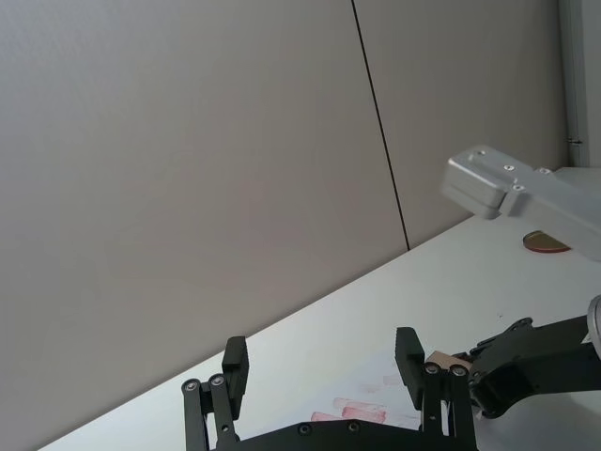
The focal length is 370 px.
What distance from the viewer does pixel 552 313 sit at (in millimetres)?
389

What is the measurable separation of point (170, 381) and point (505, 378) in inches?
14.52

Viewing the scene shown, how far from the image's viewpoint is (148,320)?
0.433 m

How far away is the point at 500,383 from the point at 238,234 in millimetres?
323

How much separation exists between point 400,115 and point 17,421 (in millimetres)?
603

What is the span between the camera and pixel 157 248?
1.397 feet

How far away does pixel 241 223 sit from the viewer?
46.7 cm

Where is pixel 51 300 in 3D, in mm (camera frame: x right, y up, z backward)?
(-264, -84, -385)

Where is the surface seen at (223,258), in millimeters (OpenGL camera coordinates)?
(-98, -49, -464)

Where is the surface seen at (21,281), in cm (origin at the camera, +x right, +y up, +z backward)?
(-28.4, -6.2, -37.0)

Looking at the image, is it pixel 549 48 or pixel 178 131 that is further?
pixel 549 48

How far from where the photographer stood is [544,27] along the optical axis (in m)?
0.673

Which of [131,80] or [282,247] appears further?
[282,247]

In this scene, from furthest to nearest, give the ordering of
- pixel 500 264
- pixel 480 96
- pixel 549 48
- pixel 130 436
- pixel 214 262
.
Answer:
1. pixel 549 48
2. pixel 480 96
3. pixel 500 264
4. pixel 214 262
5. pixel 130 436

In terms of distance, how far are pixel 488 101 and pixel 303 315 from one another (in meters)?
0.483

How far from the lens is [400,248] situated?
594 millimetres

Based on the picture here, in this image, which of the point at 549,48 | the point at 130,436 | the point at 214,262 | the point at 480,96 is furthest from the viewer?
the point at 549,48

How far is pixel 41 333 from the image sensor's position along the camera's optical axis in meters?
0.385

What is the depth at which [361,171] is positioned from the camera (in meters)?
0.538

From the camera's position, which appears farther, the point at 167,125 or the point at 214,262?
the point at 214,262

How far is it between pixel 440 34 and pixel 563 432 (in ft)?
1.748

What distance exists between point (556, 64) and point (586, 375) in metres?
0.718

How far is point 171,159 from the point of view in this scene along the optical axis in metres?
0.418
